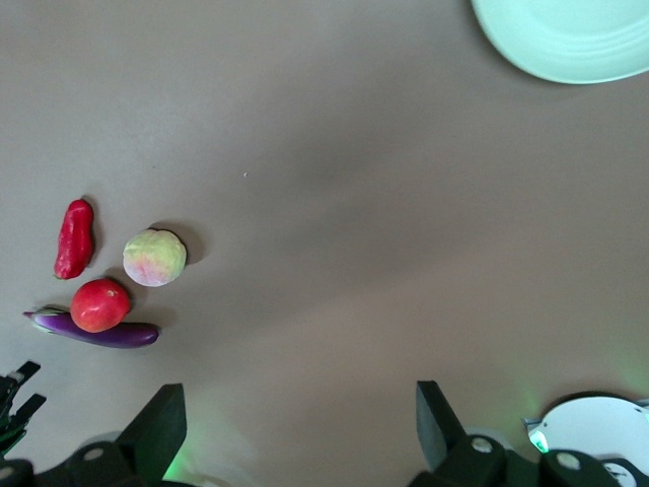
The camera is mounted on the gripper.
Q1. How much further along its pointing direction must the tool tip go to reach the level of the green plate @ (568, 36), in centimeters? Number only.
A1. 20.2

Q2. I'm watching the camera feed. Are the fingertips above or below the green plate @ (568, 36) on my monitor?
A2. below

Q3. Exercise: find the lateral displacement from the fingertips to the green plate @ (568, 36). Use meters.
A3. right: 0.224

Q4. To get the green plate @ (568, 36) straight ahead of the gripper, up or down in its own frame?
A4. up

